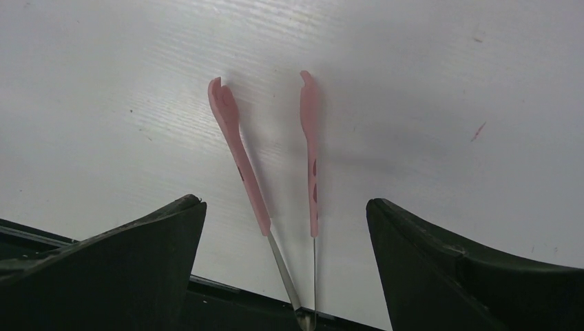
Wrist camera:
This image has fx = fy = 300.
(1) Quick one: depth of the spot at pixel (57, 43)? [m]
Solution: approximately 0.220 metres
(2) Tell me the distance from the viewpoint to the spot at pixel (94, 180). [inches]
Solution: approximately 10.2 inches
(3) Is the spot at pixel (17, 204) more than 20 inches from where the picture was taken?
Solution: no
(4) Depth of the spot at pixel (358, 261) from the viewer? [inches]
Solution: approximately 10.7 inches
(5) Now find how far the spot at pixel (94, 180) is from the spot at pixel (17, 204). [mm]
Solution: approximately 83 millimetres
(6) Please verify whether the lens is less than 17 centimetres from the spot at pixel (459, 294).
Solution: yes
